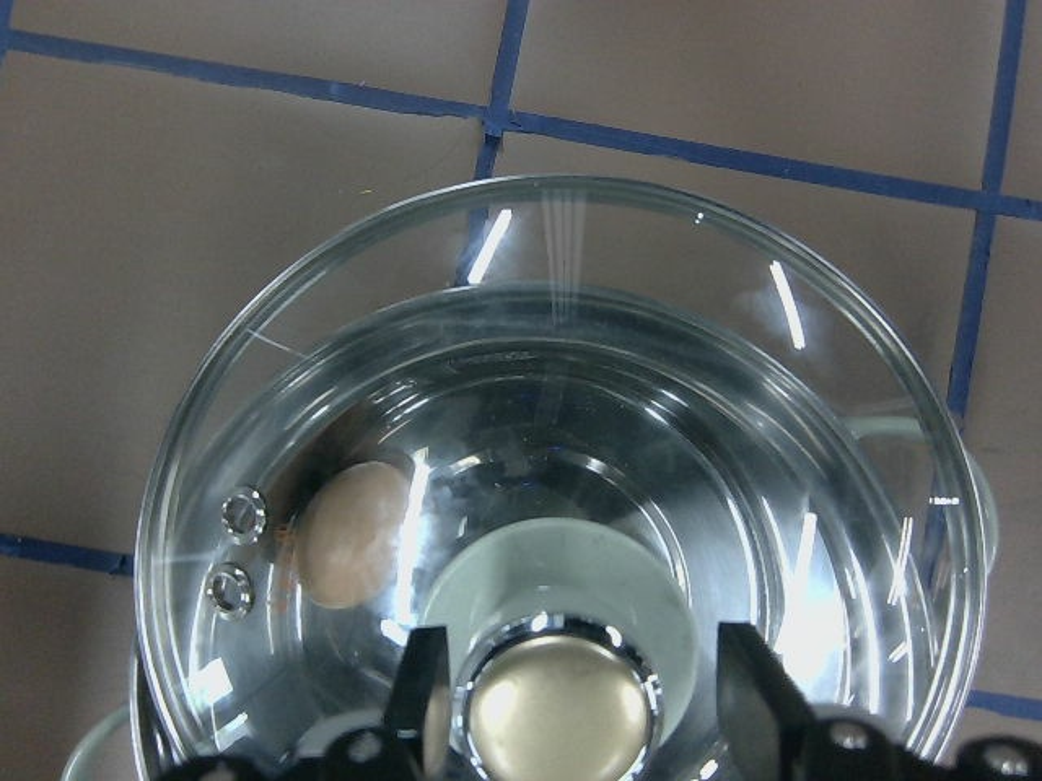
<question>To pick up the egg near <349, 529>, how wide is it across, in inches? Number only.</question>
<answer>1.2</answer>
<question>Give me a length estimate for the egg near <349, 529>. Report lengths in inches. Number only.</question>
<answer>1.7</answer>
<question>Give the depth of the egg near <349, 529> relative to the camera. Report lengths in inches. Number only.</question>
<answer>9.1</answer>
